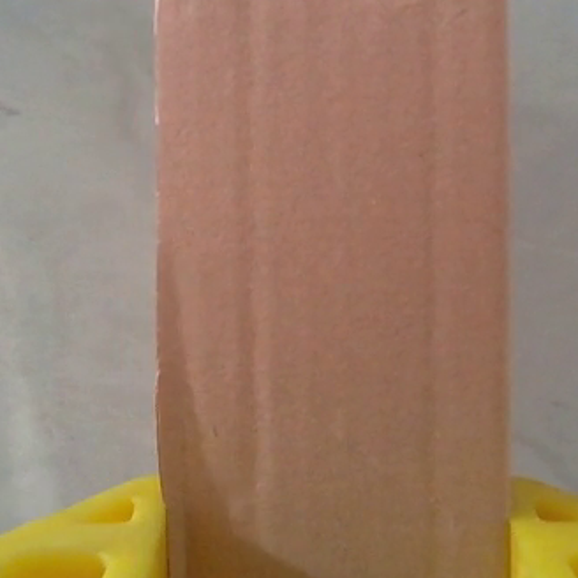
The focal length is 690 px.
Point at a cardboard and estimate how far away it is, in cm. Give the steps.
Pixel: (332, 13)
Edge pixels: (160, 257), (507, 254)
Size in the image = √((507 - 160)² + (257 - 254)²) = 347 px
Real size ≈ 3.9 cm
Distance = focal length · real size / size in the image = 690 · 3.9 / 347 = 7.8 cm
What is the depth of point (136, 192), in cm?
18.6
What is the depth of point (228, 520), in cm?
7.8
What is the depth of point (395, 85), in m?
0.08
